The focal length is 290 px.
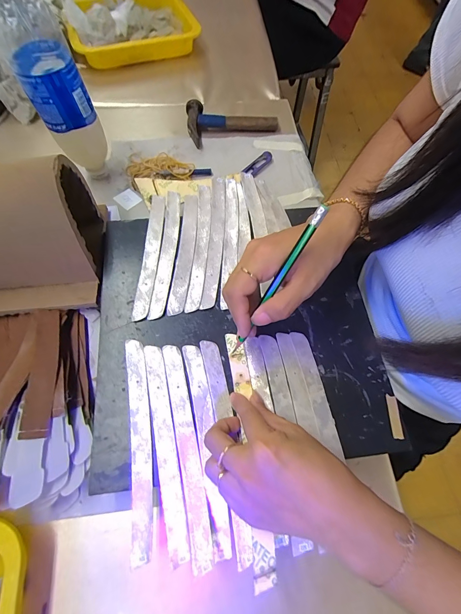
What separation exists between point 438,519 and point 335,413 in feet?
3.328

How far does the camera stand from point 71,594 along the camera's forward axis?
0.863ft

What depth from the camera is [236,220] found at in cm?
37.7

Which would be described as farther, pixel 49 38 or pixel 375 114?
pixel 375 114

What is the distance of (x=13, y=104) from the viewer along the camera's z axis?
47.8cm

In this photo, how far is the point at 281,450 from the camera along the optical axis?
206 mm

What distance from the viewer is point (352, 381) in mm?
305

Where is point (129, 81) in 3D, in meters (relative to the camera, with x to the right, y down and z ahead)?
(-0.198, -0.443, 0.568)

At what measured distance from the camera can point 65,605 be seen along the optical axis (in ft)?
0.852

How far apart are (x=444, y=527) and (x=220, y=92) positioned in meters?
1.351

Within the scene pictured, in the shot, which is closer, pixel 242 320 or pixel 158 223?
pixel 242 320

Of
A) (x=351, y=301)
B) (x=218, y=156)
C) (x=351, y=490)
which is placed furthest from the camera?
(x=218, y=156)

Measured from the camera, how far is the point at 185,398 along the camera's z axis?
288mm

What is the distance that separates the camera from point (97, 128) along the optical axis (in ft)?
1.314

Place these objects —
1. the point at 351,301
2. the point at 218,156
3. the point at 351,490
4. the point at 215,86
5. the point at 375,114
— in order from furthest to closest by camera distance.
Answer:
the point at 375,114, the point at 215,86, the point at 218,156, the point at 351,301, the point at 351,490

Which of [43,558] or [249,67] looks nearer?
[43,558]

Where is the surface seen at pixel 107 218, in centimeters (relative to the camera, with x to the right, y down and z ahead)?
(-17.7, -12.6, 41.4)

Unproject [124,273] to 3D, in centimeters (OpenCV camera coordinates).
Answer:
(-12.5, -3.9, 34.2)

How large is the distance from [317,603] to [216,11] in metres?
1.076

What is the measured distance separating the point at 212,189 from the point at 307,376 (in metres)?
0.272

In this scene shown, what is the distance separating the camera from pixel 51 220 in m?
0.297

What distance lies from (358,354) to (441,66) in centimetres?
26.5

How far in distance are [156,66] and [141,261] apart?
1.638 feet
